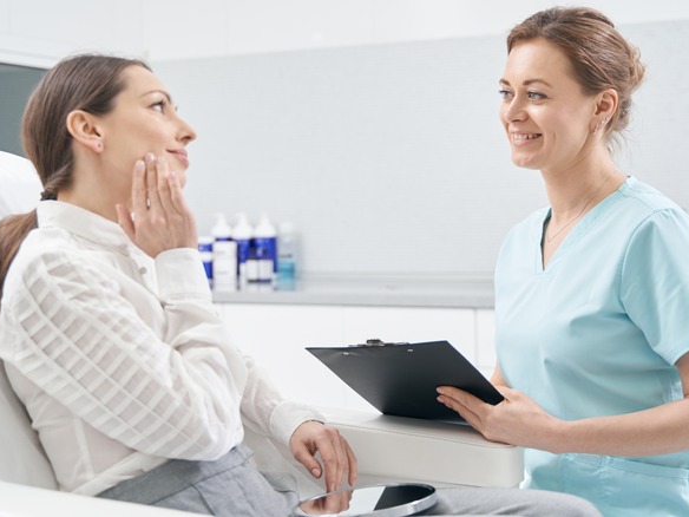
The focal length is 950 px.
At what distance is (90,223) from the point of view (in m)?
1.29

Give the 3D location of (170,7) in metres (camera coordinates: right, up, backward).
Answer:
(-0.63, 0.91, -3.42)

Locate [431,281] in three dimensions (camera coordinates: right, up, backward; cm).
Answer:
(29, -8, -312)

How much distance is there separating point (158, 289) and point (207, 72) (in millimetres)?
2300

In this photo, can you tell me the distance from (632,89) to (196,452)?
0.90m

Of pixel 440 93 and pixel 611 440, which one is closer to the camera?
pixel 611 440

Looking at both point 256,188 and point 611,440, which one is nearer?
point 611,440

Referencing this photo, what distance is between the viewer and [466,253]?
10.1ft

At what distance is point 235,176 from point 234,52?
0.44 m

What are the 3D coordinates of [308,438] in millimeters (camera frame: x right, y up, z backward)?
(-55, -274, -1442)

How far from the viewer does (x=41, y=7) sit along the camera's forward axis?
320cm

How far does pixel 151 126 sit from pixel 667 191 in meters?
1.94

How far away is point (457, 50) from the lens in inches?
120

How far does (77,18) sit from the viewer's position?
10.9 ft

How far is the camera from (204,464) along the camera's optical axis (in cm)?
123

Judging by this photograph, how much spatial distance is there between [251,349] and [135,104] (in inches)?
63.3

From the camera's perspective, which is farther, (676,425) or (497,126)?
(497,126)

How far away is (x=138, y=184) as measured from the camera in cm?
128

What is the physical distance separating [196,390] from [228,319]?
1.80 meters

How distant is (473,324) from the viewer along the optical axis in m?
2.58

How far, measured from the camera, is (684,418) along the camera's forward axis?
1.26 meters
